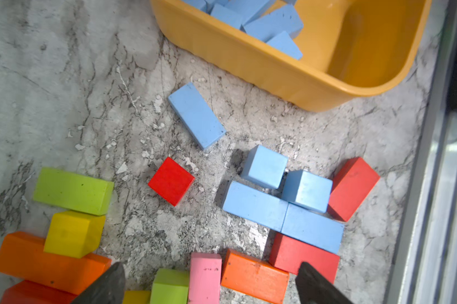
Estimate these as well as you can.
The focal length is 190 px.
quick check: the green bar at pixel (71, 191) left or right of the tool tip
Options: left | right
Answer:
left
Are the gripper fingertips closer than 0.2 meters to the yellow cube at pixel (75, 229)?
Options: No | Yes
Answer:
Yes
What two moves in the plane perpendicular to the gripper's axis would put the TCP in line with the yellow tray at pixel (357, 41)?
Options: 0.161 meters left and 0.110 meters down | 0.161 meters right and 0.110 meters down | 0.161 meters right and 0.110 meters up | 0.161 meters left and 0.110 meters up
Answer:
0.161 meters right and 0.110 meters up
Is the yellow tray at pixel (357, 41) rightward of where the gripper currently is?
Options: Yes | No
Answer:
Yes
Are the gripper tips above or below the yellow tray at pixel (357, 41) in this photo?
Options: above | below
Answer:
below
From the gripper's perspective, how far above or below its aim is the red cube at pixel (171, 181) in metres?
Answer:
0.008 meters up.
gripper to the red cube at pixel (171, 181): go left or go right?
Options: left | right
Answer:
left
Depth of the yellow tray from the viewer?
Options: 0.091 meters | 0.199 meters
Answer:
0.199 meters
